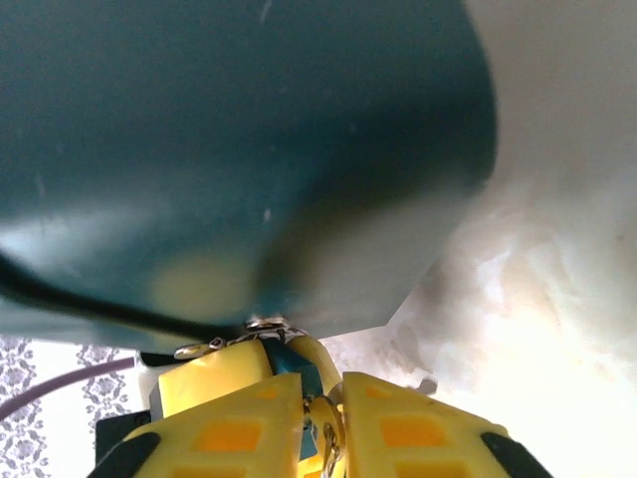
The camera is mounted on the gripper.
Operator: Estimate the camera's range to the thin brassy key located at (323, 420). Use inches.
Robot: Approximately 3.8 in.
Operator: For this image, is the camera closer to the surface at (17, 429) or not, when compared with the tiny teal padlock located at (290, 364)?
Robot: No.
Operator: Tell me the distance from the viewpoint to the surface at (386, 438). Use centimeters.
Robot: Approximately 6.9 cm.
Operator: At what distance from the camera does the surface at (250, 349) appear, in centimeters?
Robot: Approximately 10.4 cm.
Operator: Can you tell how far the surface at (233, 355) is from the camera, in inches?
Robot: Approximately 4.2 in.
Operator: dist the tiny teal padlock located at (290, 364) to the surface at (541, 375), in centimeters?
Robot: Approximately 7.9 cm.
